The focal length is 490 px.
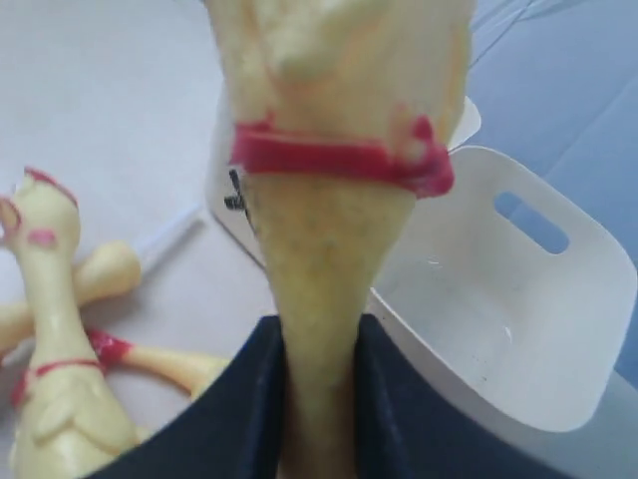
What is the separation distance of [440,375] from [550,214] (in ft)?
0.810

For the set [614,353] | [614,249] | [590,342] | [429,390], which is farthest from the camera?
[614,249]

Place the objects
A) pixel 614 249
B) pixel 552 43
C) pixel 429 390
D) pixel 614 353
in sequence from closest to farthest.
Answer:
pixel 429 390, pixel 614 353, pixel 614 249, pixel 552 43

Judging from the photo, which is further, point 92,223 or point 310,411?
point 92,223

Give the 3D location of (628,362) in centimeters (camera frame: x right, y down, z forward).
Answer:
(40.8, 18.9, 64.9)

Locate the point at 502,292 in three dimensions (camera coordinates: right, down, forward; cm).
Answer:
(19.2, 7.7, 51.0)

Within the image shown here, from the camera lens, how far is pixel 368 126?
88 millimetres

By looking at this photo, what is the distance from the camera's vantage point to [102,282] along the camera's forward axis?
1.189 ft

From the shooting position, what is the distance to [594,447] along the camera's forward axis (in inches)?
17.88

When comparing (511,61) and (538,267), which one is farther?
(511,61)

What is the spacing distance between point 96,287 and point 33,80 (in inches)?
11.02

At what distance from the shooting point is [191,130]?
55.1 centimetres

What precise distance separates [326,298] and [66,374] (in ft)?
0.786

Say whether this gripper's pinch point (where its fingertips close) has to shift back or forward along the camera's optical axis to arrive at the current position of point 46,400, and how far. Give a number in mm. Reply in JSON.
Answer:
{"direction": "forward", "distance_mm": 142}

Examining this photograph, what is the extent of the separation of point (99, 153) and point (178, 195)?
0.087 meters

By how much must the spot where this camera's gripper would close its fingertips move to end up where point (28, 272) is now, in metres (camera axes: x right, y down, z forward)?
(-0.189, 0.002, 0.201)

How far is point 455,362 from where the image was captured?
1.501 ft

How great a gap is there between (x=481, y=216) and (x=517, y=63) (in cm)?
24.9

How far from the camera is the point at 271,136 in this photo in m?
0.089

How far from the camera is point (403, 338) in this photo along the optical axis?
285 mm

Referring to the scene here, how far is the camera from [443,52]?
96 millimetres

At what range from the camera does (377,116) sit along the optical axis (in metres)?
0.088

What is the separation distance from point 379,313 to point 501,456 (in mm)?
230

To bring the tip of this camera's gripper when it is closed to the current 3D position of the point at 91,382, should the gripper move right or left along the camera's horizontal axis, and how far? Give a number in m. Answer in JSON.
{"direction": "left", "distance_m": 0.128}

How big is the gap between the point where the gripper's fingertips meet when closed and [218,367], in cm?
25.5

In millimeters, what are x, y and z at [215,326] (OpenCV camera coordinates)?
(-83, 89, 404)

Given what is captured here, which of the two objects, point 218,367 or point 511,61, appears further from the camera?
point 511,61
